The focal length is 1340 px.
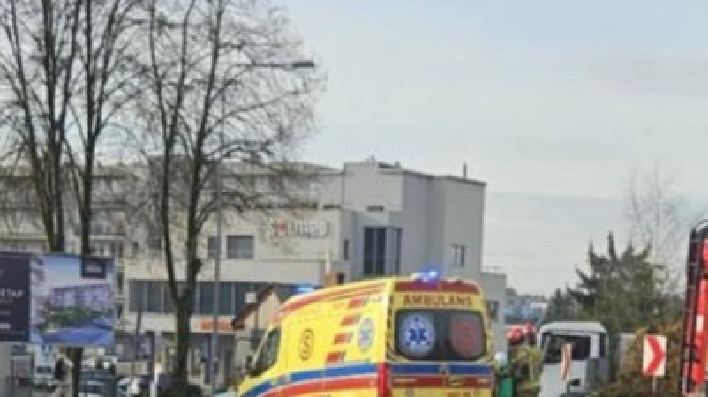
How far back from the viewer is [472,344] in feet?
64.2

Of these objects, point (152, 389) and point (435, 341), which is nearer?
point (435, 341)

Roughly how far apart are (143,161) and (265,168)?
3667 mm

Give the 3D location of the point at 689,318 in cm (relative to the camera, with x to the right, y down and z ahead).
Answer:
(413, 148, 1629)

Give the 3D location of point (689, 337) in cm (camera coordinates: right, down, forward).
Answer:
(413, 171, 1626)

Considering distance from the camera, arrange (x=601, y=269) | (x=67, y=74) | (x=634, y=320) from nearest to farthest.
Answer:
(x=67, y=74), (x=634, y=320), (x=601, y=269)

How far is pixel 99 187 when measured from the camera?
51.4m

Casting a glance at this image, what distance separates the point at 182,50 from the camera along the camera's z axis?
39427mm

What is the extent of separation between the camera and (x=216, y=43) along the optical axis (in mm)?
39482

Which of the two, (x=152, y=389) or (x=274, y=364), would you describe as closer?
(x=274, y=364)

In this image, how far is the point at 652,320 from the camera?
5221cm

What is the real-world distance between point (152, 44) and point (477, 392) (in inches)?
877

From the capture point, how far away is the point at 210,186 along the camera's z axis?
41458mm

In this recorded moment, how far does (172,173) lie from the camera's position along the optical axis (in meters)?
41.0

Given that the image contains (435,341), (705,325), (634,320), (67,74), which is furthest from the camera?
(634,320)

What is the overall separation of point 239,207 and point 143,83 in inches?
191

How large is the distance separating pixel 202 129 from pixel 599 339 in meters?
14.5

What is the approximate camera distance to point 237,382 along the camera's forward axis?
25652mm

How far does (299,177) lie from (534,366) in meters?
19.0

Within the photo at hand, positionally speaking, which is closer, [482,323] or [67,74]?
[482,323]

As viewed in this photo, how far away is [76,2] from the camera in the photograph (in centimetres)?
3898

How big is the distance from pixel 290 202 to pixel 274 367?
830 inches

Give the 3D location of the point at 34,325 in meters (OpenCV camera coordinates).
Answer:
(-8.92, 3.56, 37.34)
